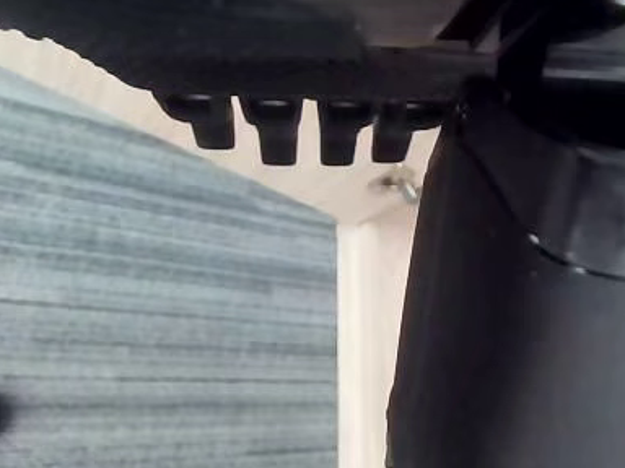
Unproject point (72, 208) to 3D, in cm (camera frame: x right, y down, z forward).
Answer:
(-24.0, -2.5, 51.3)

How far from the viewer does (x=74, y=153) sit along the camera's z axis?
53.0cm

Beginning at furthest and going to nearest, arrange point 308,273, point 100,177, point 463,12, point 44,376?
point 308,273
point 100,177
point 44,376
point 463,12

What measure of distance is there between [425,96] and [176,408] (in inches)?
18.58

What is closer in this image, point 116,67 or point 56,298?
point 116,67

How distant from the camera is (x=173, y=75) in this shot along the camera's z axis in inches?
3.56

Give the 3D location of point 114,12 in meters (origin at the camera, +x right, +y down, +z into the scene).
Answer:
(-0.023, -0.025, 0.058)

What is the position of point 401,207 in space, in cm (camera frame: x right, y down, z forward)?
(10.1, -3.0, 55.2)

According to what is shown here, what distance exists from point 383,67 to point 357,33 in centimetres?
3.1

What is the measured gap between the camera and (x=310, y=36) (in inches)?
2.46

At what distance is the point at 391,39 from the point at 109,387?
19.37 inches

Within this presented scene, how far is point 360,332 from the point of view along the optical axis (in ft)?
1.89

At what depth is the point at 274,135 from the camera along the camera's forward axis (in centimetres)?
15.9

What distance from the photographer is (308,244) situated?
625 mm

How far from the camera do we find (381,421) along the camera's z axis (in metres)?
0.54

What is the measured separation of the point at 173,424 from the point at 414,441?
0.48 m

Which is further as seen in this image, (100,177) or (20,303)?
(100,177)

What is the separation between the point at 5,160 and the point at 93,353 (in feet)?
0.68

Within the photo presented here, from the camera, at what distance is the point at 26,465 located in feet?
1.43

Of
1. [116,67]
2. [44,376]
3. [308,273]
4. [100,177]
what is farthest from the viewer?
[308,273]

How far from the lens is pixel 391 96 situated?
108 millimetres

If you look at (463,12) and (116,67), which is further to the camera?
(116,67)

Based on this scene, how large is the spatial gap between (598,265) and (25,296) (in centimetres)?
52.1
